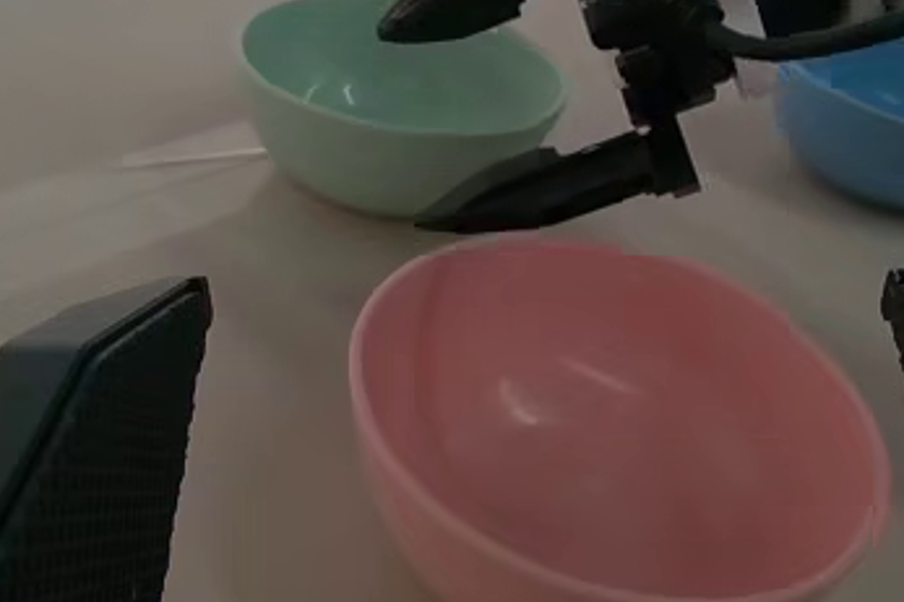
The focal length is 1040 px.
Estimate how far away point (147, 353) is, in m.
0.085
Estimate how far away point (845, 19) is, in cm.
31.8
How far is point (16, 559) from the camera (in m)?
0.062
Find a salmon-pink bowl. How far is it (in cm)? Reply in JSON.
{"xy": [621, 462], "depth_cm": 29.7}
